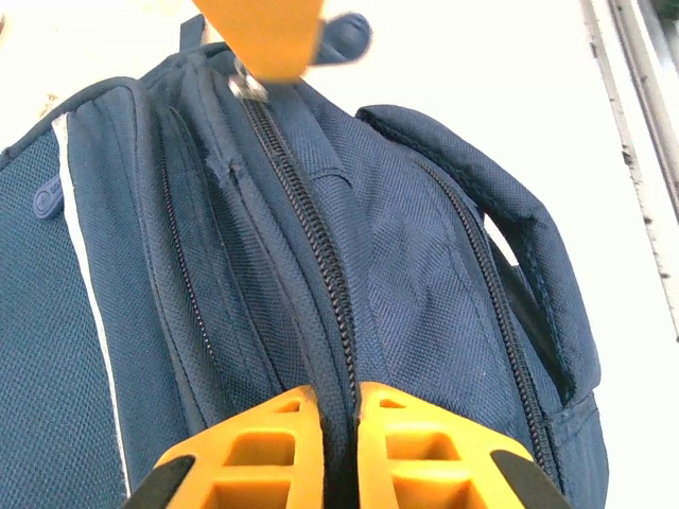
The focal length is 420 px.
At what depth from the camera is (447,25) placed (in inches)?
11.62

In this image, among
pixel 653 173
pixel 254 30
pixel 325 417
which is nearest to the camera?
pixel 325 417

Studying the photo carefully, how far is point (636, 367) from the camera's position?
7.67 inches

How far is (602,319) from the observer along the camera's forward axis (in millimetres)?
205

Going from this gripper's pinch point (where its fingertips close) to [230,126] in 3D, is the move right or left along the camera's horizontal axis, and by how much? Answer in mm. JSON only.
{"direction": "left", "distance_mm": 31}

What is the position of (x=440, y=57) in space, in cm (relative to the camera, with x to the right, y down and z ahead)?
(7.4, -13.5, 28.6)

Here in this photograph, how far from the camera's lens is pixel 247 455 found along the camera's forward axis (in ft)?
0.24

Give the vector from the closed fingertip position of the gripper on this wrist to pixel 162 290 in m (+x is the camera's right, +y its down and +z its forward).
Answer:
(-0.049, -0.024, 0.021)

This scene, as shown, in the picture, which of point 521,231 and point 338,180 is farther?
point 521,231

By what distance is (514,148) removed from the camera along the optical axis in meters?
0.25

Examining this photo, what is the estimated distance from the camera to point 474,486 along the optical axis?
56 mm

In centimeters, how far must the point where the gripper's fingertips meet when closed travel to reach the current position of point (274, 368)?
3.0

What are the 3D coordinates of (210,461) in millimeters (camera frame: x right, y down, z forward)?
(-19, 31, 61)

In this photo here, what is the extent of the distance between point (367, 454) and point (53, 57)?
0.48m

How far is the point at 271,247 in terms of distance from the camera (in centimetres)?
9.9

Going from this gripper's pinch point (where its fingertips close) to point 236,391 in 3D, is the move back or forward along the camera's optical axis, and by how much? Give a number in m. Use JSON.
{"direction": "forward", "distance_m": 0.024}

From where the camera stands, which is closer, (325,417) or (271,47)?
(325,417)

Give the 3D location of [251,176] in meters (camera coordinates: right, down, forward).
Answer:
(-0.022, -0.020, 0.110)

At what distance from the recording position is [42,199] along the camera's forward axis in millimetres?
163

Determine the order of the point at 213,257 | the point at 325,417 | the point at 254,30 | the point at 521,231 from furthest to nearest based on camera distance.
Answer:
1. the point at 521,231
2. the point at 213,257
3. the point at 254,30
4. the point at 325,417

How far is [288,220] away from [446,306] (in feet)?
0.18

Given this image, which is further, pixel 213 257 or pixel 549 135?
pixel 549 135

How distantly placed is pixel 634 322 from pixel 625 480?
0.236 ft

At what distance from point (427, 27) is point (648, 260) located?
212mm

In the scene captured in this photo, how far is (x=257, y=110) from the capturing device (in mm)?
117

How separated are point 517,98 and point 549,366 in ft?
0.62

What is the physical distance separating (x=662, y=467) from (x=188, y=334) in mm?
208
